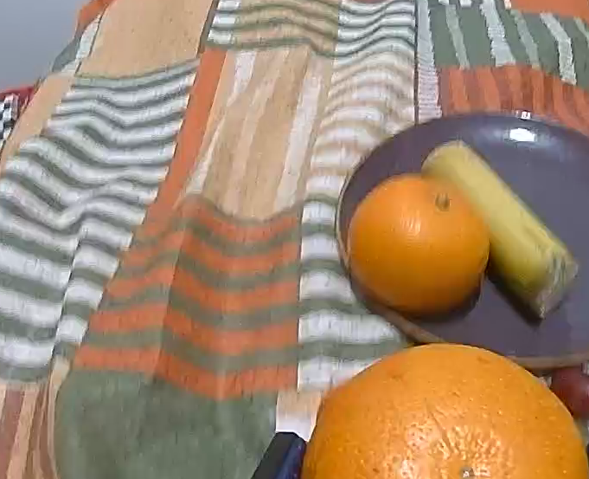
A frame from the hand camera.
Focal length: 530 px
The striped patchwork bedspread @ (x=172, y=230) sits 29.4 centimetres from the camera.
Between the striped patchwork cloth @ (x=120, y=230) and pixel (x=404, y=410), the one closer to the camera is pixel (x=404, y=410).
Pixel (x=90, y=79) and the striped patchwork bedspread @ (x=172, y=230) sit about 23.6 centimetres from each other.
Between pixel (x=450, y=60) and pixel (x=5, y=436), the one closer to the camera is pixel (x=5, y=436).
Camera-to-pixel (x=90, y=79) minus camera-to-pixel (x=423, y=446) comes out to 35.3 centimetres.
